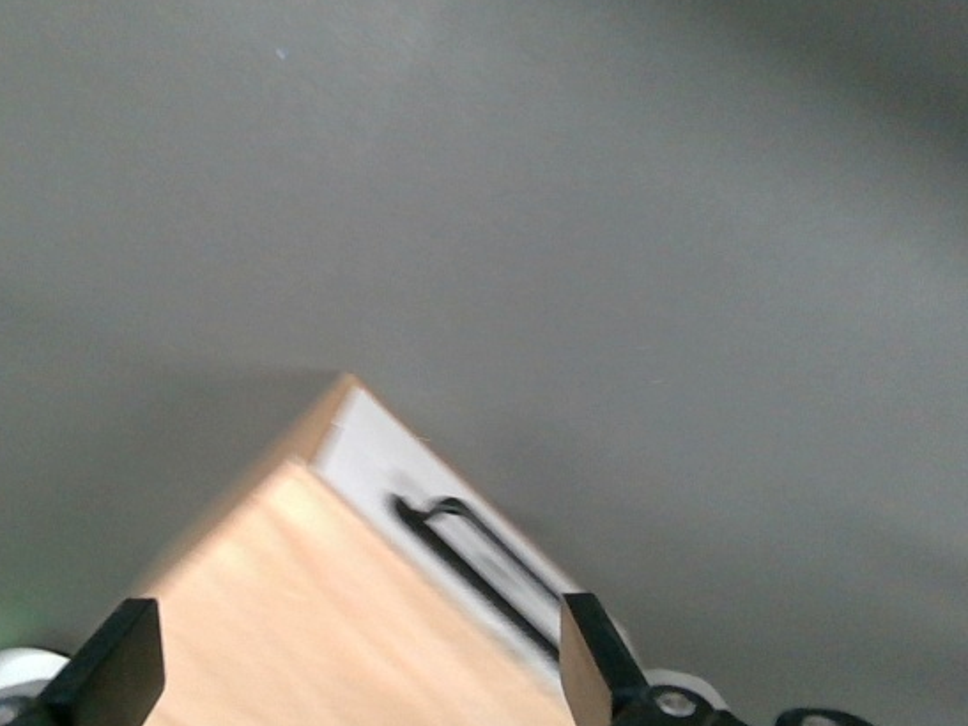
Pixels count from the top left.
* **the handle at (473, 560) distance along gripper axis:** 27.9 cm.
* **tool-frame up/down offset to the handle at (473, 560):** Down 8.0 cm.
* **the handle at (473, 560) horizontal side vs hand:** Right.
